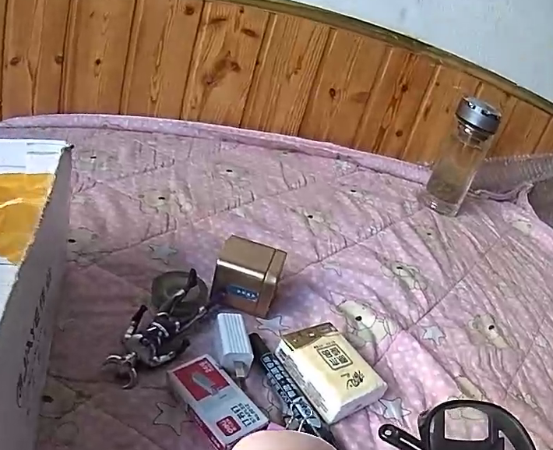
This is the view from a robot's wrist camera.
I want to know how far the point at (350, 251) is from the camera. I need it in metres. A rough figure will do. 0.54
Quick one: the point at (5, 234) nearer the lens than the point at (193, 40)? yes
What is the distance between the camera and the point at (470, 51)? I need it in metres. A rough figure will do. 0.72
Say how far the point at (470, 51) is from the point at (29, 79). I need it in metres. A rough figure will do. 0.67
The point at (509, 267) — depth? I need it in metres. A rough figure will do. 0.64
Let me know whether the point at (64, 40) is farther from the camera than 1 m. no
How far into the scene is the point at (29, 79), counting from the camera? I need it in metres. A rough figure will do. 0.61
What distance separates the point at (509, 267) from the point at (5, 234)? I need it in metres. A rough figure will do. 0.63
